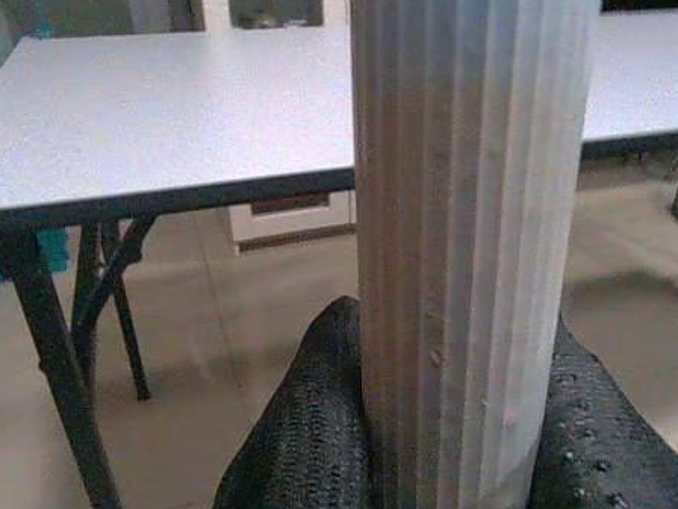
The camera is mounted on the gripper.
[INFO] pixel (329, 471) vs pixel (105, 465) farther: pixel (105, 465)
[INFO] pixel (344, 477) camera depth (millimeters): 62
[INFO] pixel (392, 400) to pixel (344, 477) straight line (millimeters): 10
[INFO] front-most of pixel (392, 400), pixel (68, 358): pixel (392, 400)
